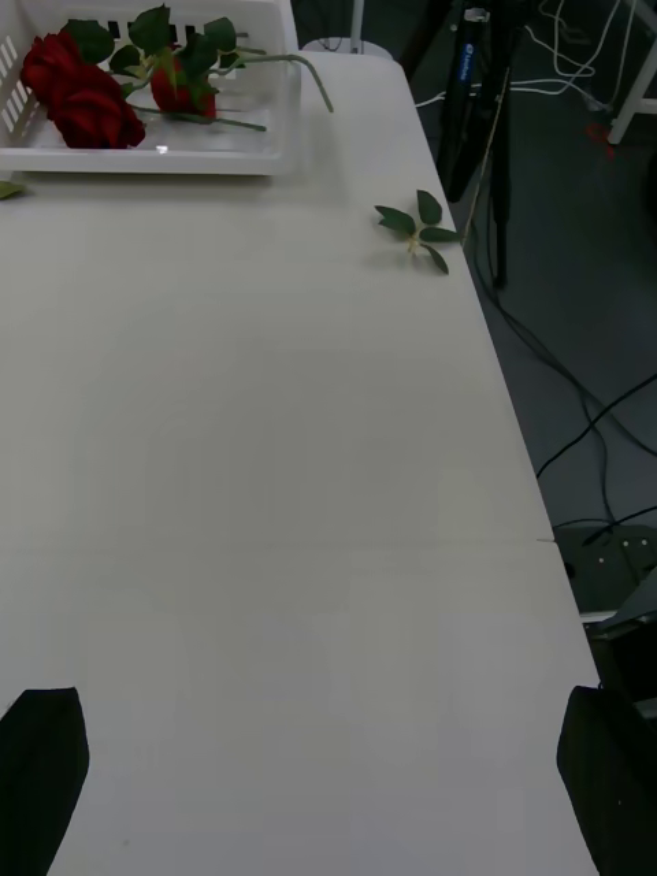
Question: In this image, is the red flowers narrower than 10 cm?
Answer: yes

